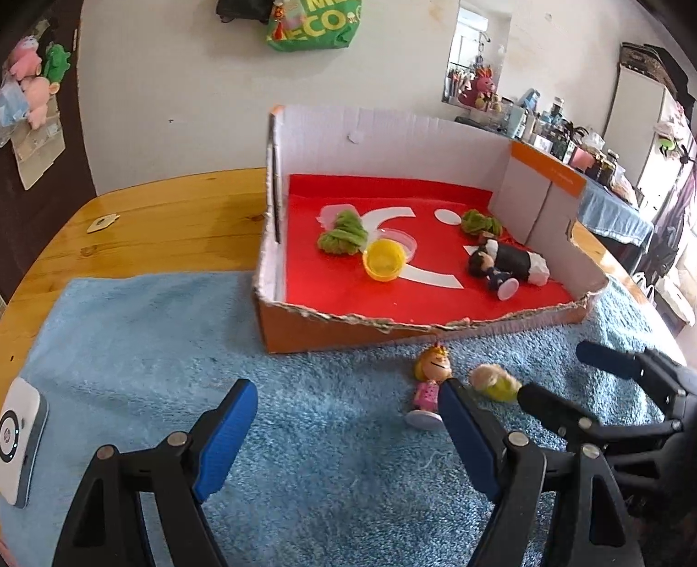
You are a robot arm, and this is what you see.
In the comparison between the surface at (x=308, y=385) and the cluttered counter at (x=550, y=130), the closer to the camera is the surface at (x=308, y=385).
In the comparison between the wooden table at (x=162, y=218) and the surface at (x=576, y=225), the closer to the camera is the wooden table at (x=162, y=218).
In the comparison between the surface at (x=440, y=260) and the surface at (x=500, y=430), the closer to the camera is the surface at (x=500, y=430).
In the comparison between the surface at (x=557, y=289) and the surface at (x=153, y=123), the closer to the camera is the surface at (x=557, y=289).
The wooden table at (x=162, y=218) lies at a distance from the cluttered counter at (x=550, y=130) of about one hundred fifty-six centimetres.
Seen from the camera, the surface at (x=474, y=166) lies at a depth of thirty centimetres.
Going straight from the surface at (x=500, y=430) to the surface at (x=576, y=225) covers fifty-seven centimetres.
